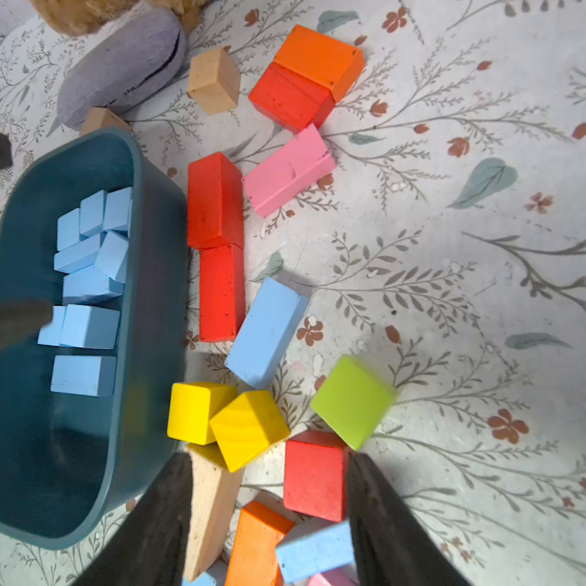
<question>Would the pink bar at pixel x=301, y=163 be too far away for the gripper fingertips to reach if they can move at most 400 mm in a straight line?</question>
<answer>No.</answer>
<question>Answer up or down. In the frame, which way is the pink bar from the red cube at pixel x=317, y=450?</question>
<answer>up</answer>
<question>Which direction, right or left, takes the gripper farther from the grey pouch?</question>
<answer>right</answer>
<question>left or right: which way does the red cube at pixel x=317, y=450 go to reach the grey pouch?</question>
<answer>left</answer>
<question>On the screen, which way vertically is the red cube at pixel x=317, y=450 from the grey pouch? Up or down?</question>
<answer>down</answer>
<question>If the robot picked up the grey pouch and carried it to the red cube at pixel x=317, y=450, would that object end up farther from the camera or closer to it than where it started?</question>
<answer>closer</answer>
